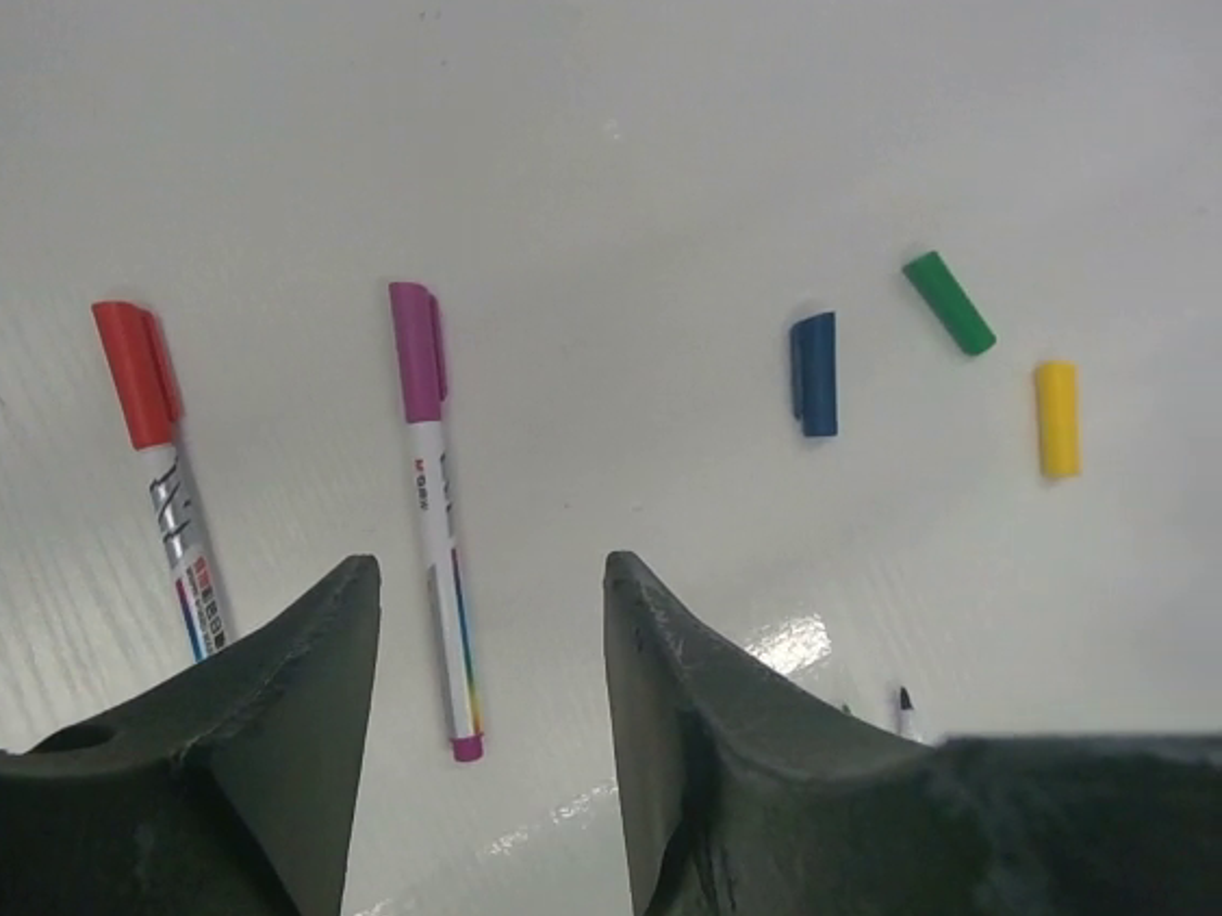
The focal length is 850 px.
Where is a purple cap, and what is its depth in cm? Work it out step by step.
Position in the image: (413, 302)
Edge pixels: (412, 283), (429, 421)
Size in pixels = √((429 − 412)² + (421 − 283)²) = 139 px
Physical size ≈ 4.1 cm
Distance = focal length × physical size ÷ size in pixels = 850 × 4.1 ÷ 139 = 25.1 cm
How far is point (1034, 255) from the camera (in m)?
0.314
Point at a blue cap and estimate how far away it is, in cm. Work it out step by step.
Position in the image: (815, 335)
Edge pixels: (812, 318), (815, 437)
Size in pixels = √((815 − 812)² + (437 − 318)²) = 119 px
Physical size ≈ 4.0 cm
Distance = focal length × physical size ÷ size in pixels = 850 × 4.0 ÷ 119 = 28.6 cm
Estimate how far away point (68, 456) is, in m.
0.231
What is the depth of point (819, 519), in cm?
28.5
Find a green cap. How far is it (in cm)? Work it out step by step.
Position in the image: (930, 274)
Edge pixels: (917, 259), (987, 351)
Size in pixels = √((987 − 917)² + (351 − 259)²) = 116 px
Physical size ≈ 4.2 cm
Distance = focal length × physical size ÷ size in pixels = 850 × 4.2 ÷ 116 = 30.8 cm
